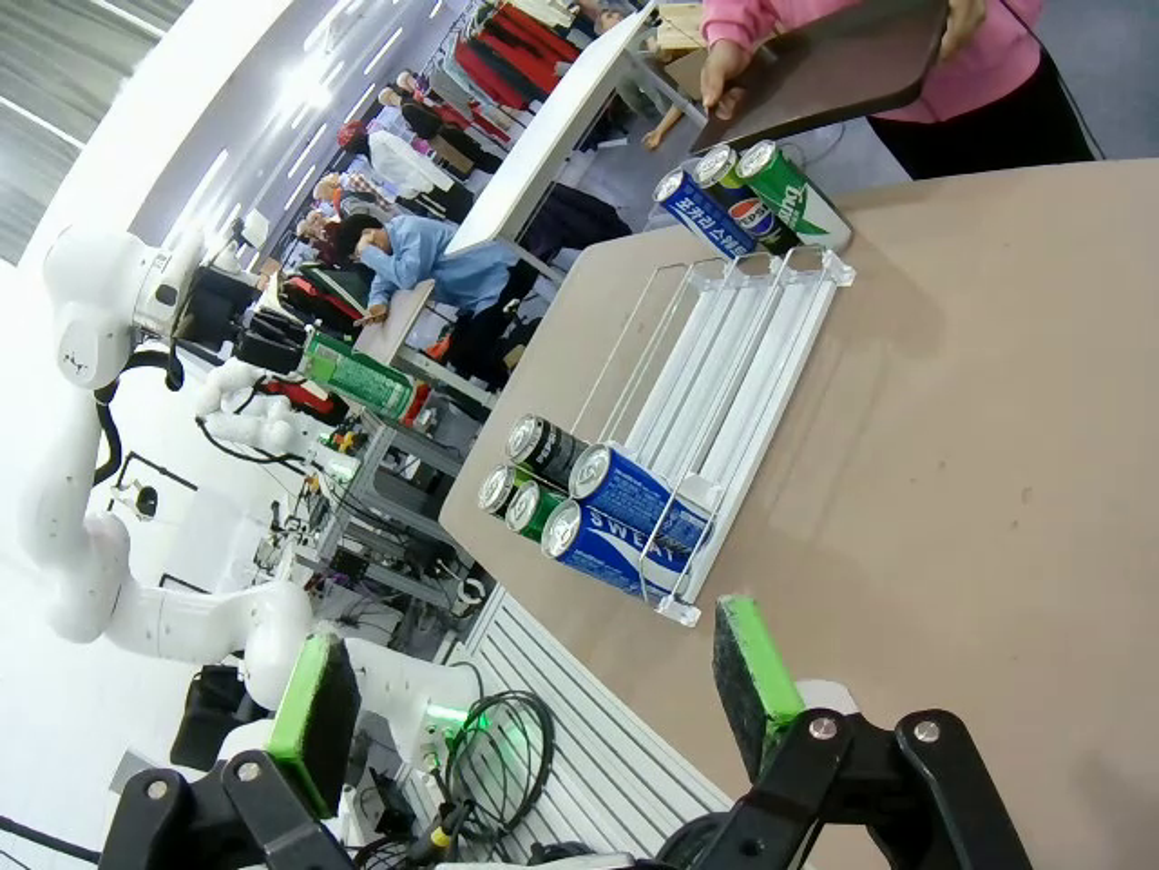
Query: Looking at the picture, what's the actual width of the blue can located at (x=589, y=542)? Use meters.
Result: 0.05 meters.
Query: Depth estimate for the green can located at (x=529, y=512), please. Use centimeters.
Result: 60 centimeters.
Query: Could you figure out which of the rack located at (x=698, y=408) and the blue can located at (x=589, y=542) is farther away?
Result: The rack.
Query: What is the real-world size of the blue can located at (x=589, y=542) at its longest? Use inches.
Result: 5 inches.
